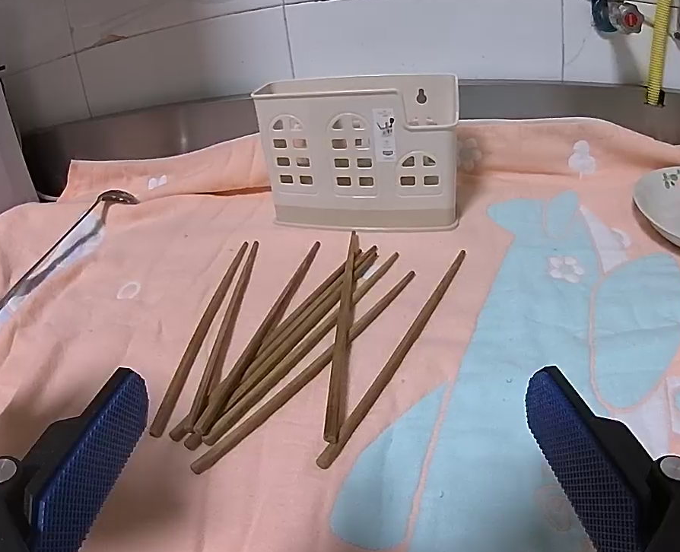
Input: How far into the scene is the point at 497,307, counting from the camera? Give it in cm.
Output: roughly 35.0cm
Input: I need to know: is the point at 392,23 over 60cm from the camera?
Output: no
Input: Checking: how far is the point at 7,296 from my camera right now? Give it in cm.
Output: roughly 42.6cm
